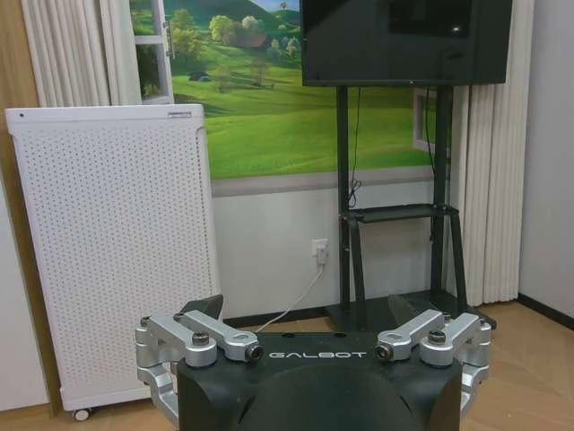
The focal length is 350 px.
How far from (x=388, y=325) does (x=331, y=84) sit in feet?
3.579

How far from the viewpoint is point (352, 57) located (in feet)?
4.680

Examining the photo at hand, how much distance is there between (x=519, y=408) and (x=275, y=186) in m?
1.294

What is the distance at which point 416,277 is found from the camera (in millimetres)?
1979

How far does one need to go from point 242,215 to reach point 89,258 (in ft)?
2.445

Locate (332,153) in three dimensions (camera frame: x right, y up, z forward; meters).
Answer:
(0.217, 0.328, 1.751)

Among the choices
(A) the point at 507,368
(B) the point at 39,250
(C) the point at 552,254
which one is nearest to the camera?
(B) the point at 39,250

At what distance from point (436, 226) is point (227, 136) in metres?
1.137

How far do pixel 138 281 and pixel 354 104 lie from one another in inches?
49.17

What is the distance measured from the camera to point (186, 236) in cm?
117.4

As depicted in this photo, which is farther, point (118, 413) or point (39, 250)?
point (118, 413)

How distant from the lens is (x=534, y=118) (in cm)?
174.2

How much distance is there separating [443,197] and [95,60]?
1653 mm

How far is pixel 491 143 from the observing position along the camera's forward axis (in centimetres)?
175.0

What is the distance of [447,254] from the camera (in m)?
1.900

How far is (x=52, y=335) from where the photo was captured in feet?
3.785

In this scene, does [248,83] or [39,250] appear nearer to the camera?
[39,250]

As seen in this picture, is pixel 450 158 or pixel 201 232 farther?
pixel 450 158

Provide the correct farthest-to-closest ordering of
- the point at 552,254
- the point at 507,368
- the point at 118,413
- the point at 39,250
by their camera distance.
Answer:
the point at 552,254
the point at 507,368
the point at 118,413
the point at 39,250

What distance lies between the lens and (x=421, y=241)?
6.363 ft

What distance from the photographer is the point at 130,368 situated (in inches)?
47.64

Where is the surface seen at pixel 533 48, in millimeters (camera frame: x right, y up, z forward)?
(1193, 839, 1709)

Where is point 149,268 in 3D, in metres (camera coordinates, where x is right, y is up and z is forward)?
(-0.460, -0.161, 1.170)
